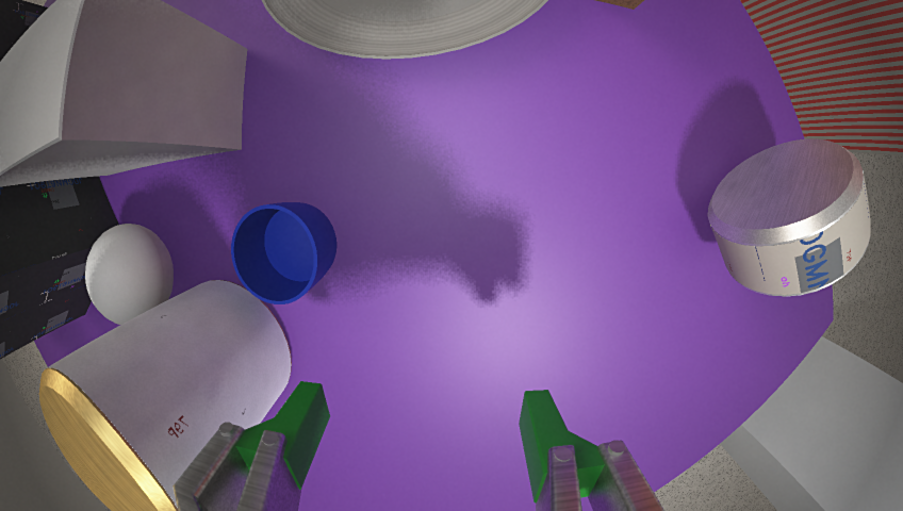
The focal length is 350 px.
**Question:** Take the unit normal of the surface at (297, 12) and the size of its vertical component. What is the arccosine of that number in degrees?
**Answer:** ~20°

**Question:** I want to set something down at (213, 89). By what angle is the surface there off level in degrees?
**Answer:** ~90°

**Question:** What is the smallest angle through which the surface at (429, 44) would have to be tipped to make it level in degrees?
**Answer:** ~24°

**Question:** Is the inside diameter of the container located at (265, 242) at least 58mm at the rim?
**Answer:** No

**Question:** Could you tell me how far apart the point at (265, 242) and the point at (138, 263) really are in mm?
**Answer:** ~66mm

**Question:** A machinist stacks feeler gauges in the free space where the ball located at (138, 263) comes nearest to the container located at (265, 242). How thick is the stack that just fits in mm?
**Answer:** ~52mm

